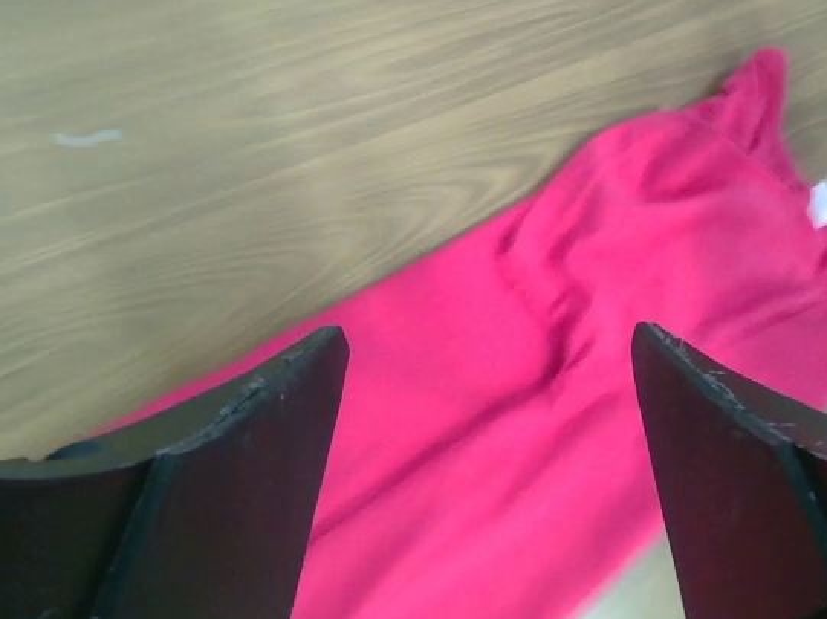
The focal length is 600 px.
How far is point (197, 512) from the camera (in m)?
0.075
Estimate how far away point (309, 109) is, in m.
0.295
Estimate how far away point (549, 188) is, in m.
0.326
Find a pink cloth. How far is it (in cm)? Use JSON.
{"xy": [491, 489], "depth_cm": 27.7}
